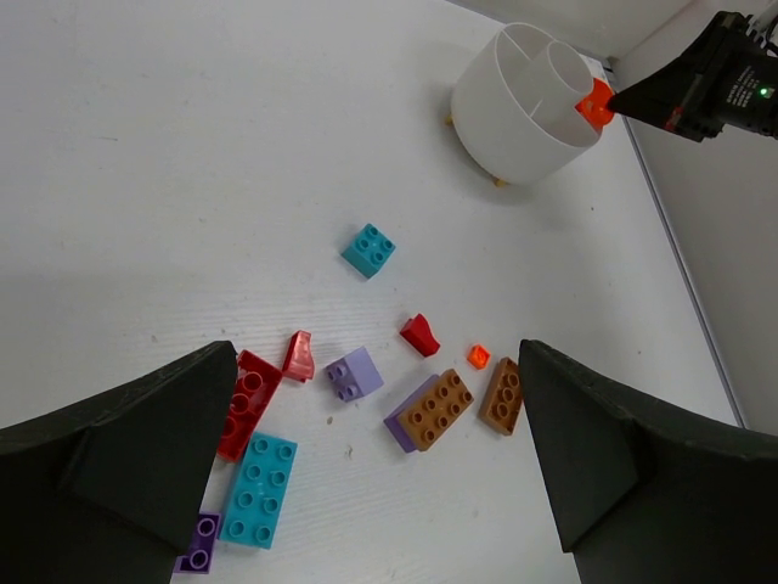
### Assuming grippers parked at each side edge of the image and the closer one picks things up, will the left gripper pick up the red brick @ (249, 403)?
yes

### After the wrist spins the camera 360 degrees about its viewing axis, where does the long teal brick @ (258, 488) appear, right or left?
left

